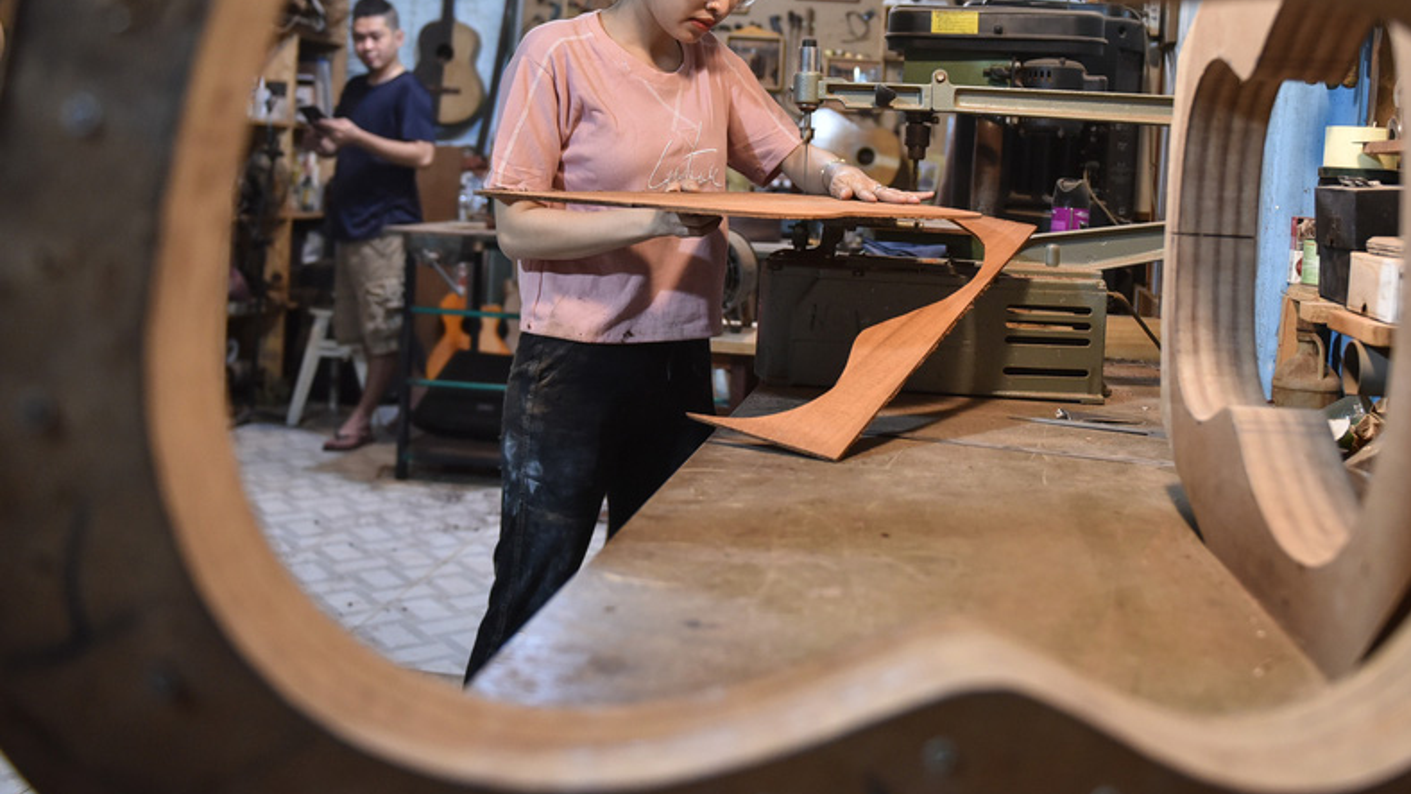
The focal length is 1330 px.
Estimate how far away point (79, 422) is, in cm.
102.9
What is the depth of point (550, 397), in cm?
197.0
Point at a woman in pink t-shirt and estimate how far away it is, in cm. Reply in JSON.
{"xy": [631, 258], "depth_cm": 199.6}
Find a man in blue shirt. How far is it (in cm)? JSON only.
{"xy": [375, 199], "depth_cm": 435.4}
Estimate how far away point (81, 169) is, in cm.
102.6
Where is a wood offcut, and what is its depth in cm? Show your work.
Pixel: (871, 346)
Edges: (489, 190), (935, 341)
Size in the image = √((935 - 489)² + (341 - 190)²) = 471 px
Physical size ≈ 64.8 cm
Distance = focal length × physical size / size in the image = 1330 × 64.8 / 471 = 183.0 cm
